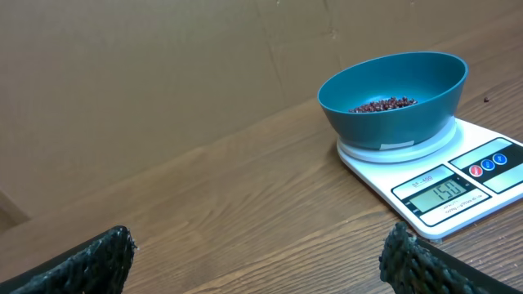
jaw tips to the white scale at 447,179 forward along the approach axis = 6.3 inches.
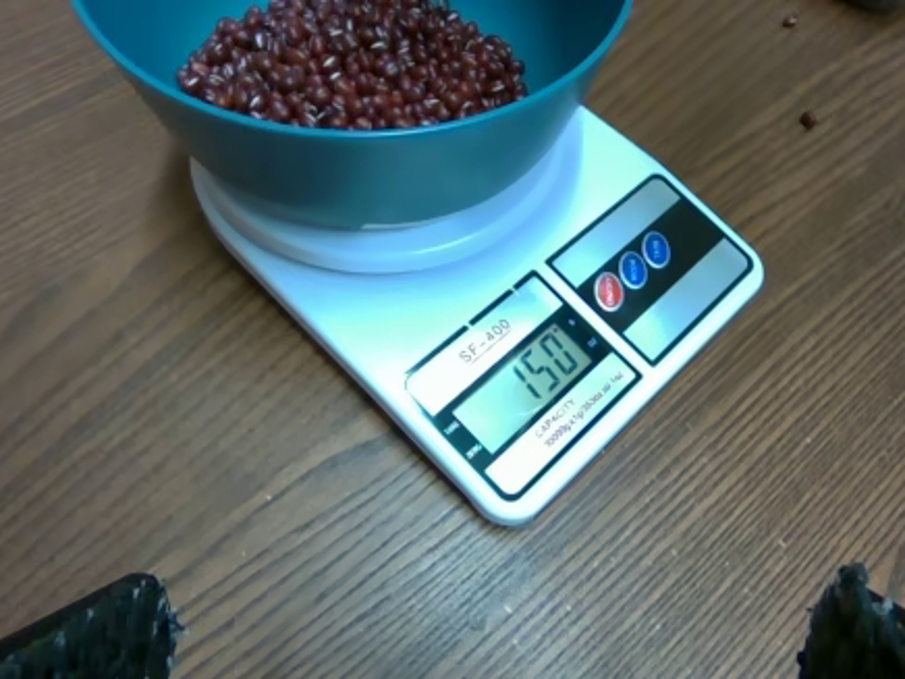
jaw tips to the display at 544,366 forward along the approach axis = 5.6 inches.
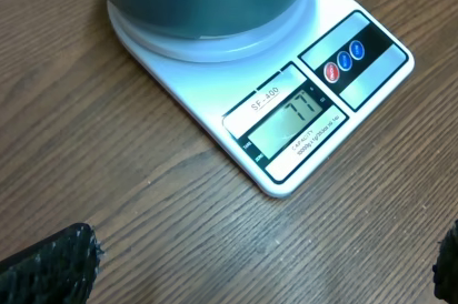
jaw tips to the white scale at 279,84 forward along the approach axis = 6.1 inches.
